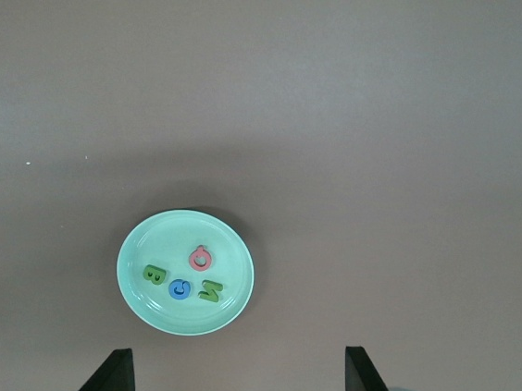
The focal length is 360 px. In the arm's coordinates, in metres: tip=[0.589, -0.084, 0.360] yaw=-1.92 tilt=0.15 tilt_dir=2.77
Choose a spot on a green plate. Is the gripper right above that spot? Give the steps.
Green plate: at (185, 274)
Going straight down, the gripper lands at: (253, 197)
Offset right in the image ≈ -0.104 m
Offset up in the image ≈ -0.117 m
Image right, in the arm's axes = (cos(yaw), sin(yaw)) = (cos(-1.92), sin(-1.92)) = (-0.342, -0.940)
Image up, in the arm's axes = (-sin(yaw), cos(yaw)) = (0.940, -0.342)
Move = offset right · image right + offset up · image up = -0.104 · (-0.342, -0.940) + (-0.117) · (0.940, -0.342) = (-0.074, 0.138) m
New position = tip + move = (0.589, -0.084) + (-0.074, 0.138) = (0.515, 0.054) m
Distance to move = √((-0.074)² + 0.138²) = 0.157 m
Lined up (within 0.02 m)? 0.157 ≥ 0.02, so no
